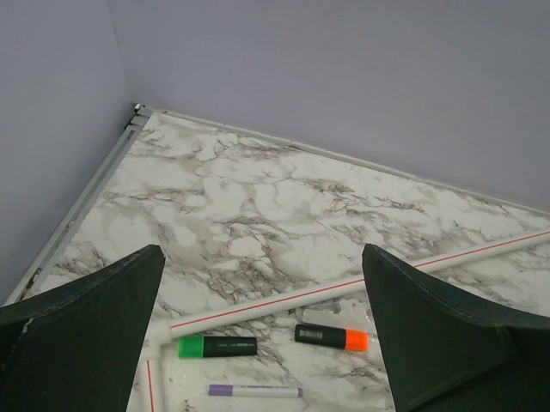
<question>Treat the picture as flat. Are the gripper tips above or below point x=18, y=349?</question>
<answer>The gripper tips appear above point x=18, y=349 in the picture.</answer>
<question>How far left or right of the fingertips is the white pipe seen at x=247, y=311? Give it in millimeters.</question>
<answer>Approximately 36 millimeters to the left.</answer>
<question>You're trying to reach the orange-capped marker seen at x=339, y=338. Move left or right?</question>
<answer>Right for the orange-capped marker seen at x=339, y=338.</answer>
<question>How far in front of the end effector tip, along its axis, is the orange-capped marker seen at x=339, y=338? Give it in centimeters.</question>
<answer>About 8.6 centimeters, forward only.</answer>
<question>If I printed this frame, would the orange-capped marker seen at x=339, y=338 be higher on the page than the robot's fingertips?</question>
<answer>No.</answer>
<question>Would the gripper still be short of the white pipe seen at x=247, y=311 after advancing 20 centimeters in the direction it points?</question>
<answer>no</answer>
